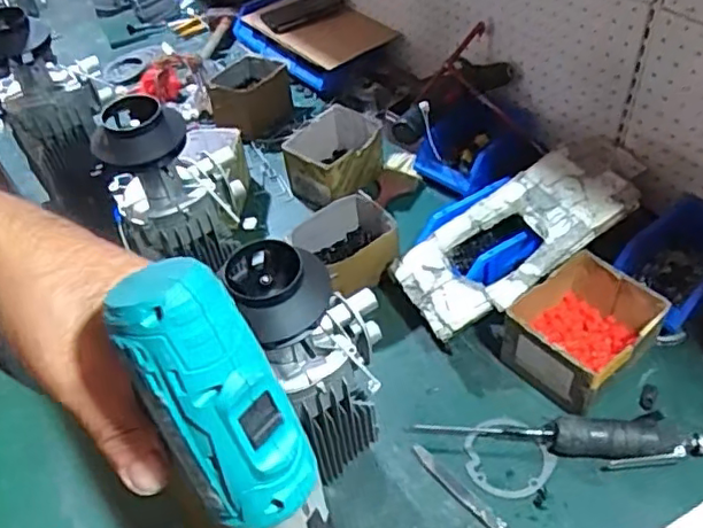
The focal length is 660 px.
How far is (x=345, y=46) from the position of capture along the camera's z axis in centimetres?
134.3

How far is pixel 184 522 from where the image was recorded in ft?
4.867

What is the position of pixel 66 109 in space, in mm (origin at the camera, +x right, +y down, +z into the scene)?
(-441, -238, 1023)

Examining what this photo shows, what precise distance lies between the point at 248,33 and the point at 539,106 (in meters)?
0.694

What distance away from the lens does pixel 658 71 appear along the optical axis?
35.20 inches

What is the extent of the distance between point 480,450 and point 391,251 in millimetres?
299

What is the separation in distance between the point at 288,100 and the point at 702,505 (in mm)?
962

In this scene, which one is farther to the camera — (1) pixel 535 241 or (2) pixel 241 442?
(1) pixel 535 241

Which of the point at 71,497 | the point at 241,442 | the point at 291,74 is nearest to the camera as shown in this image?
the point at 241,442

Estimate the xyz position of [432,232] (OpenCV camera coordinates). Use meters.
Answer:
(0.118, -0.046, 0.963)

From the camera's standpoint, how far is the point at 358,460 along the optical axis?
0.791 meters

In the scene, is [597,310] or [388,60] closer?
[597,310]

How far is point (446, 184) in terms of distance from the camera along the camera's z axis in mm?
1098

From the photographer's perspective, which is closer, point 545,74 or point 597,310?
point 597,310

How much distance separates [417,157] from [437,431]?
1.647ft

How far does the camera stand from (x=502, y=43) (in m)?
1.108

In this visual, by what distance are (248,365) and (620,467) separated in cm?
63.4

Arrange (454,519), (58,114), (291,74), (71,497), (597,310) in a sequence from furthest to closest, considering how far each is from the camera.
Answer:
1. (71,497)
2. (291,74)
3. (58,114)
4. (597,310)
5. (454,519)

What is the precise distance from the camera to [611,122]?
1012 millimetres

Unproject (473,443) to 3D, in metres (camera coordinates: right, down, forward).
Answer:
(0.148, 0.217, 0.801)

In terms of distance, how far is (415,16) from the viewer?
4.260ft

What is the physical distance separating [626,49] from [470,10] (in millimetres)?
316

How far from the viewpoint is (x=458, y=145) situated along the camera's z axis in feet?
3.671
